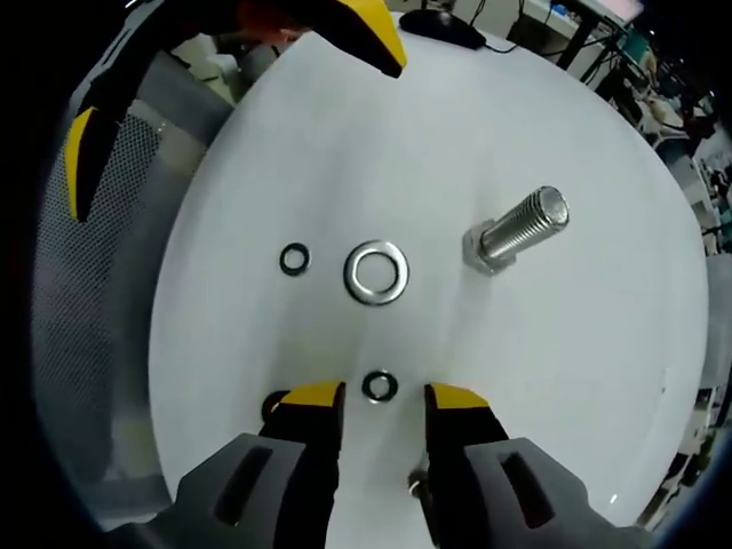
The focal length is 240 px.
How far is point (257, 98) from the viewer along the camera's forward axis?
154mm

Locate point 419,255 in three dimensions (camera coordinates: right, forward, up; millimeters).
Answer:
(24, 133, 13)

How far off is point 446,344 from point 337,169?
0.402 feet

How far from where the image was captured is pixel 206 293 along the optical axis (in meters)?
0.128

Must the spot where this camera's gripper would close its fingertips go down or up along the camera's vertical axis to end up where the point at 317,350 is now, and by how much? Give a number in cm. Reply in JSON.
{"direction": "up", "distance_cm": 2.3}

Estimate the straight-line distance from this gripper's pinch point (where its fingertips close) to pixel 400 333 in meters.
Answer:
0.035

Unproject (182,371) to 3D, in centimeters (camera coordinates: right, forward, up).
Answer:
(-13.3, 12.0, -6.4)

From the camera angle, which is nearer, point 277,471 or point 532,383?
point 277,471

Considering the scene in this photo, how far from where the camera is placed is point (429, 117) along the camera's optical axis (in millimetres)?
149

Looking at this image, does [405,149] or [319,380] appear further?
[405,149]

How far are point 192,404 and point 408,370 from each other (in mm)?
150

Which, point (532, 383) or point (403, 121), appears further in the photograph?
point (403, 121)

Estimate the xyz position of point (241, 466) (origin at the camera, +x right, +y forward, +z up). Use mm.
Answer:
(-38, 46, -53)

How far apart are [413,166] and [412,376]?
126 millimetres

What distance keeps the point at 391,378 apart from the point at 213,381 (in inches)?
4.44

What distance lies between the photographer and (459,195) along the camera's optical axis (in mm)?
139

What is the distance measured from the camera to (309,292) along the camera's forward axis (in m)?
0.129

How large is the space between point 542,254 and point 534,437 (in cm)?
12.9

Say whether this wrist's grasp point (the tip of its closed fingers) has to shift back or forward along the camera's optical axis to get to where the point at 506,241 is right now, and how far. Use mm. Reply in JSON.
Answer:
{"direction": "back", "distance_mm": 25}

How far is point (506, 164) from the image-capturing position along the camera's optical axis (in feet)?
0.473

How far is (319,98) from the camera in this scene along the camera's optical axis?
15.2 cm

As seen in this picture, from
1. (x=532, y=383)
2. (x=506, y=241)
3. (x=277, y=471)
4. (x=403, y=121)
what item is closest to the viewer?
(x=277, y=471)

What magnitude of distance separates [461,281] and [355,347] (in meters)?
0.069

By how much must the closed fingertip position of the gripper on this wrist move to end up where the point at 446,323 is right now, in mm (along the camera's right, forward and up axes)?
(35, 2, 38)

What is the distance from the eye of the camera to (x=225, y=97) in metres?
0.144

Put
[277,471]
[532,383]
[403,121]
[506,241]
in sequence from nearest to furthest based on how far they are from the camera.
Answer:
1. [277,471]
2. [506,241]
3. [532,383]
4. [403,121]

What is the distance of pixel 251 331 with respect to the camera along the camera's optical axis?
0.125m
